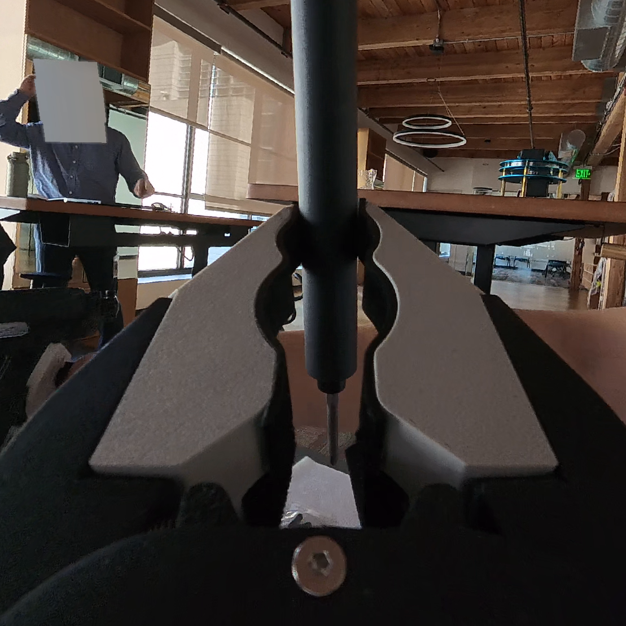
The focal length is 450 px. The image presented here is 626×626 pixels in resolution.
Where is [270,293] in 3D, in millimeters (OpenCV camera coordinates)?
(-9, -5, 100)

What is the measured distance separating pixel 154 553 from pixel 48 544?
15 millimetres

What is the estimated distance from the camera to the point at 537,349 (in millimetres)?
82

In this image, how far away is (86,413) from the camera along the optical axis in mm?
76

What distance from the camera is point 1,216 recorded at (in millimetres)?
1362

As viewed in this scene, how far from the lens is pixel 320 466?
1.787 ft

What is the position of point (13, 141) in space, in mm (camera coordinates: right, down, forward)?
(-1372, -808, 2062)

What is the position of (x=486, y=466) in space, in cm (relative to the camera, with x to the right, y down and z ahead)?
(2.5, 2.1, 6.6)

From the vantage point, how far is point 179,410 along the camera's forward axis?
0.249 feet

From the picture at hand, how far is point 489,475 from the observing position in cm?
6.6

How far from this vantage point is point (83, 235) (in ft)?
4.704

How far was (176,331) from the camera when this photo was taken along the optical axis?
3.53 inches

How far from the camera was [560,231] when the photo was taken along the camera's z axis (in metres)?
0.745

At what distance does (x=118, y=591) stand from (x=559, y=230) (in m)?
0.821
